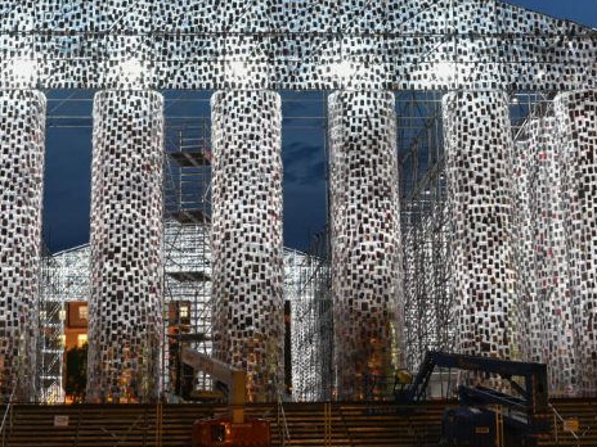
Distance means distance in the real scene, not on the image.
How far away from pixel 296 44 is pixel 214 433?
1111 centimetres

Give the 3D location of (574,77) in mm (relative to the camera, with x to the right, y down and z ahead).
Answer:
(5609, -2998, 24761)

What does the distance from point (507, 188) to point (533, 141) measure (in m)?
1.92

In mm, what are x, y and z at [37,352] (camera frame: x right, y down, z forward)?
(-5621, 2802, 25470)

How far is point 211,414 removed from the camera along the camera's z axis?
19248 millimetres

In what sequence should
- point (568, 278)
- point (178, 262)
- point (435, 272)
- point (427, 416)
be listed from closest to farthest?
1. point (427, 416)
2. point (568, 278)
3. point (435, 272)
4. point (178, 262)

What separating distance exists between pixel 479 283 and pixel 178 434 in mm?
7492

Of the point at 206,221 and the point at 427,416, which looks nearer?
the point at 427,416

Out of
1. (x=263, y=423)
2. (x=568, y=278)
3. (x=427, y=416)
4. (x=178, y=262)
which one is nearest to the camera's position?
(x=263, y=423)

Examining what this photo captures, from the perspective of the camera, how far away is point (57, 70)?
23.7 m

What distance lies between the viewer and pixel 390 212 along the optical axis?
78.8ft

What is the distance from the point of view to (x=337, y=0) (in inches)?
966

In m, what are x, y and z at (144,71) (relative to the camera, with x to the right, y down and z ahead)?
(-3.11, -3.09, 23.81)

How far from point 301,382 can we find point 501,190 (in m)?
13.7

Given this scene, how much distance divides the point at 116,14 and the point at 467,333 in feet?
31.1

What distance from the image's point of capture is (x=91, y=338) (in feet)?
76.1

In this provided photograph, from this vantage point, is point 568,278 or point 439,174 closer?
point 568,278

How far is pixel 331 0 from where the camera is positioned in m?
24.5

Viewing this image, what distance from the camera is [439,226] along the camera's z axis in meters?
30.1

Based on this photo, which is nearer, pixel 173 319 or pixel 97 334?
pixel 97 334

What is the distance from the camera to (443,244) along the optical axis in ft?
96.8

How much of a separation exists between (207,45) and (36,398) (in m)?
7.85

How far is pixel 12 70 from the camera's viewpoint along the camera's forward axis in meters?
23.6
